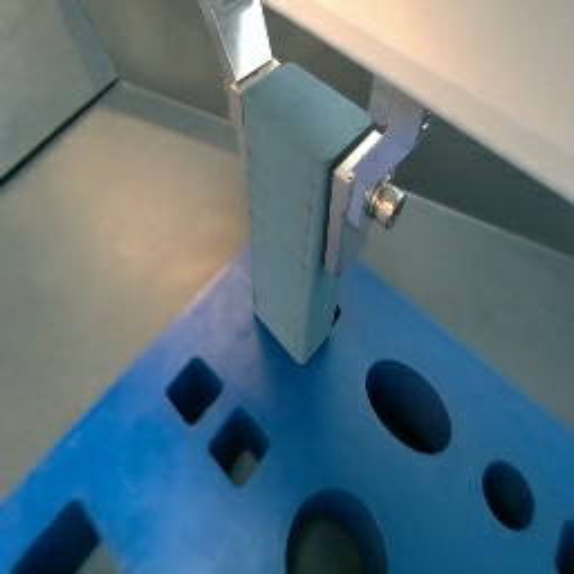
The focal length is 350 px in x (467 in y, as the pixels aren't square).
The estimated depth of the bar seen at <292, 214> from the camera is 128 mm.
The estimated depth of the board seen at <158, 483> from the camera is 158 mm.
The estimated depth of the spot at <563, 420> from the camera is 225 mm.
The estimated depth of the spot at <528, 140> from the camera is 64 mm.
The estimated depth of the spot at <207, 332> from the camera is 196 mm.
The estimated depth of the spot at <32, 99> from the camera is 348 mm.
